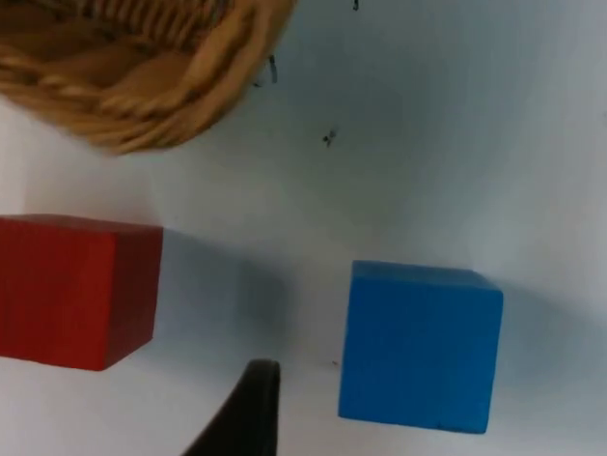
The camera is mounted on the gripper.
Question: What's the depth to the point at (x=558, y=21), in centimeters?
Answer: 23.5cm

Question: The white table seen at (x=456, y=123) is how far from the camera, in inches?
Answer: 9.5in

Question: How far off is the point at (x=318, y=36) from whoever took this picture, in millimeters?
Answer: 244mm

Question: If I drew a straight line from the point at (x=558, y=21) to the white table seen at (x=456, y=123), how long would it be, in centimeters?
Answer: 5.4cm

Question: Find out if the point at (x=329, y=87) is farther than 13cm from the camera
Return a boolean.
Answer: true

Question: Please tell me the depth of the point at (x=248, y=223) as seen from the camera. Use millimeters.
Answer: 249mm

